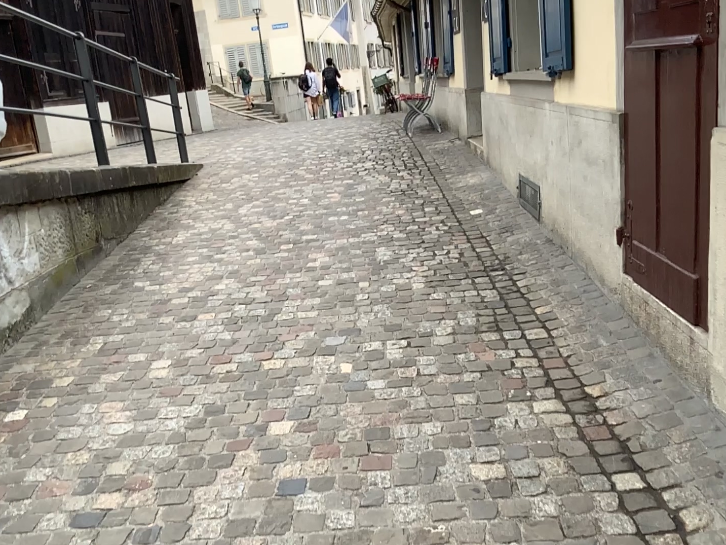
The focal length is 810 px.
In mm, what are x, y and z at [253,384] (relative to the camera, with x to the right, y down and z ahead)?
(-470, 480, 3447)

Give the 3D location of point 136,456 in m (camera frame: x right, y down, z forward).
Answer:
(-0.83, 0.67, 2.92)

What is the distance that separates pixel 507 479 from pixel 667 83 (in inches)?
57.6

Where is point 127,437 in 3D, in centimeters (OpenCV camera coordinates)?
(-90, 63, 308)

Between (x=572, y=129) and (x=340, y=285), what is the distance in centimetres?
152

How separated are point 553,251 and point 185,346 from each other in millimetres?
2143

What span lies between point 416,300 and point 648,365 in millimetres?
1432

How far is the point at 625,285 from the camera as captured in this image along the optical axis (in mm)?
3481

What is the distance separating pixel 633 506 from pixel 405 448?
0.80 meters

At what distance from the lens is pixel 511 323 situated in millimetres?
3779

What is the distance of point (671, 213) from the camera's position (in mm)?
2852

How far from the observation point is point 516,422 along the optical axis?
2.89 meters

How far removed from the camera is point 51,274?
16.0 ft

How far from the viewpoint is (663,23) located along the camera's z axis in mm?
2784

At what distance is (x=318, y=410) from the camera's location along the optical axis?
315 centimetres

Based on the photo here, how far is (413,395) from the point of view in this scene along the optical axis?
3.19m

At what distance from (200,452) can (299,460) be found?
1.27 feet

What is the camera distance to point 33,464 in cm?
295
